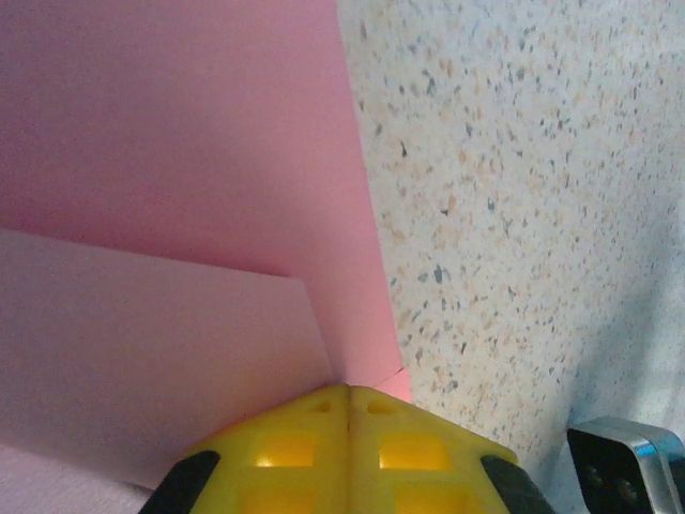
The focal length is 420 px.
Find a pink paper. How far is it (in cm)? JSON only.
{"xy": [134, 353], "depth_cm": 5.9}
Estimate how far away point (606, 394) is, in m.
0.227
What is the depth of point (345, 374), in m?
0.092
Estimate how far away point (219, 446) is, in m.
0.065
